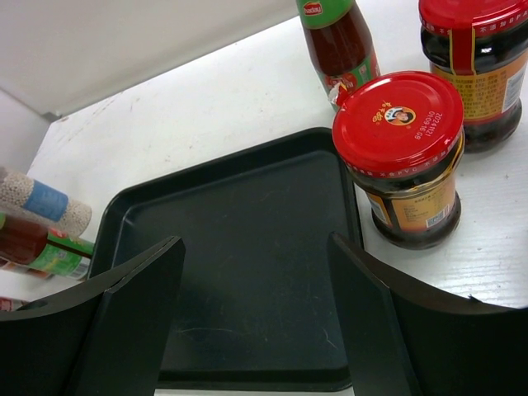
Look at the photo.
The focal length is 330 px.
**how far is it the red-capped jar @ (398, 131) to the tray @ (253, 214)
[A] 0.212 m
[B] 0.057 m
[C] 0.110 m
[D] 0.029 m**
A

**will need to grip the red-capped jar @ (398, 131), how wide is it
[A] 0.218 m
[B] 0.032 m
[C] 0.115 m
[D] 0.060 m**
D

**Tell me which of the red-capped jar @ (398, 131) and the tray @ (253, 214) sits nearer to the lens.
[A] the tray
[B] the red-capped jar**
B

